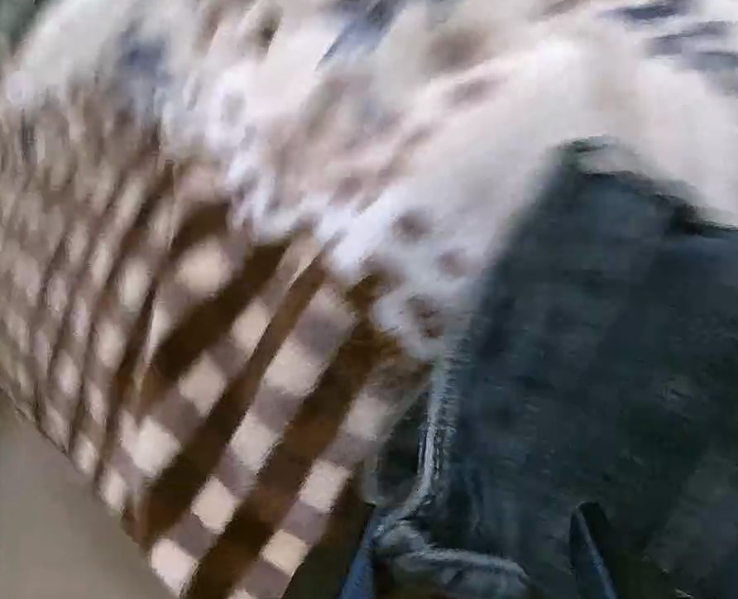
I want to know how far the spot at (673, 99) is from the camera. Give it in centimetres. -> The spot at (673, 99) sits about 24.9 centimetres away.
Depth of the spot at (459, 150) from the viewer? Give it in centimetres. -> 21.5 centimetres.
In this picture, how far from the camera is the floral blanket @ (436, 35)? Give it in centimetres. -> Approximately 24.6 centimetres.
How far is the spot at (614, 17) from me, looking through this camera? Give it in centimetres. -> I'd estimate 26.1 centimetres.
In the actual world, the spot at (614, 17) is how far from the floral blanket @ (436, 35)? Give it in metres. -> Best guess: 0.122 metres.
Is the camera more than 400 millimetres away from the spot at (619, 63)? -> nope
